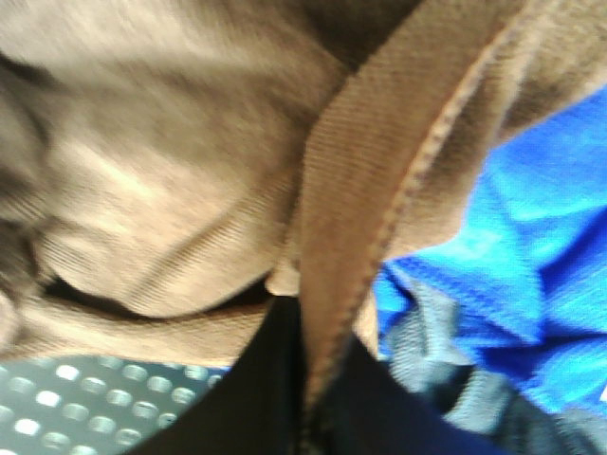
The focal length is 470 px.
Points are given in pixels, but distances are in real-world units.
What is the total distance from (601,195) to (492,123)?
1.51 inches

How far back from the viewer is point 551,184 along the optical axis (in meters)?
0.116

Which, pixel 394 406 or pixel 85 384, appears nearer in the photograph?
pixel 394 406

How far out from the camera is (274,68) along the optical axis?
0.110m

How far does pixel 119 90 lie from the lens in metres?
0.119

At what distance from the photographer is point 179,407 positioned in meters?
0.175

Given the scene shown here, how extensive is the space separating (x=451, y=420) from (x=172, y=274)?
120mm

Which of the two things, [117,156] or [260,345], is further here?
[117,156]

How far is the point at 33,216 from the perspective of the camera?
13.1 cm

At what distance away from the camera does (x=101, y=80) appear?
11.6 cm

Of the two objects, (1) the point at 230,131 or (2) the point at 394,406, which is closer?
(2) the point at 394,406

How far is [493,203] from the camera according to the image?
0.399ft

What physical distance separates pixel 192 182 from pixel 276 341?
6.1 centimetres

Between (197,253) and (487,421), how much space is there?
126mm

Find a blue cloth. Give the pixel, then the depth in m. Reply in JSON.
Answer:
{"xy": [512, 257], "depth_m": 0.131}

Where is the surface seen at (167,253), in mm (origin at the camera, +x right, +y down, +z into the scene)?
(-44, 15, 153)

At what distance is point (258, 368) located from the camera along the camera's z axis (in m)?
0.082

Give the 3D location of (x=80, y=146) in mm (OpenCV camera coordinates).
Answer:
(-60, -17, 129)
